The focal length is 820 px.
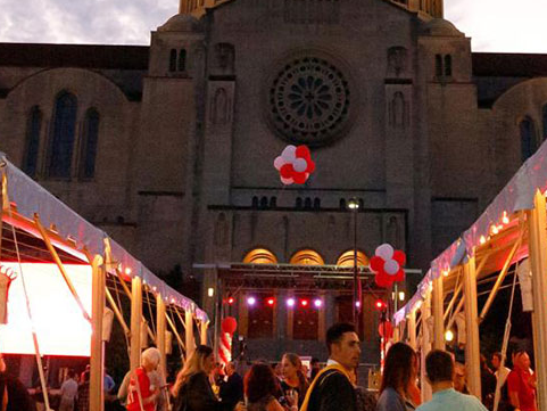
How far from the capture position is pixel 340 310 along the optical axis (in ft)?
119

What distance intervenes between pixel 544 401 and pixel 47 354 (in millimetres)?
8821

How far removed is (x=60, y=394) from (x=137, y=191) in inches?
888

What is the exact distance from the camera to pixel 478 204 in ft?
128

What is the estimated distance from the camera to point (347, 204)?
3743cm

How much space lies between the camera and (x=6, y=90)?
1786 inches

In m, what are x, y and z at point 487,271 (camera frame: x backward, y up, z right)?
(-13.34, -1.06, 3.50)

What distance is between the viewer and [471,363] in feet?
29.3

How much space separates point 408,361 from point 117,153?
126ft

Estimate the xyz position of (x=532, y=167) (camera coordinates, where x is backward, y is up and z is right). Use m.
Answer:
(-5.89, 0.28, 1.89)

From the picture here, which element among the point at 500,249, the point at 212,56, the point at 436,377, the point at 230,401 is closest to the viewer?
the point at 436,377

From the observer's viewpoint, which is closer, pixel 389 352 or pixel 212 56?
pixel 389 352

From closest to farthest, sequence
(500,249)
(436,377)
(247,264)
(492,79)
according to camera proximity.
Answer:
(436,377)
(500,249)
(247,264)
(492,79)

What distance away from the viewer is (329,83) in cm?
3931

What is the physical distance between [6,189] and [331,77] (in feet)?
112

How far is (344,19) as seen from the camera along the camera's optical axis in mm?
39948

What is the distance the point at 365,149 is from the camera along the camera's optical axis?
3868cm

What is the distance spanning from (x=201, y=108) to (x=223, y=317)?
11843mm

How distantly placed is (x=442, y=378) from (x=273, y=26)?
36.9m

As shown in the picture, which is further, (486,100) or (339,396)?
(486,100)

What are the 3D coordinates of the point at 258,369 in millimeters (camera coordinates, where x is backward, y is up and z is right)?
(-6166, -1199, -104)

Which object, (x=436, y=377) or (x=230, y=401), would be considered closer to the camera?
(x=436, y=377)

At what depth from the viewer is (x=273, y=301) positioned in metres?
35.4
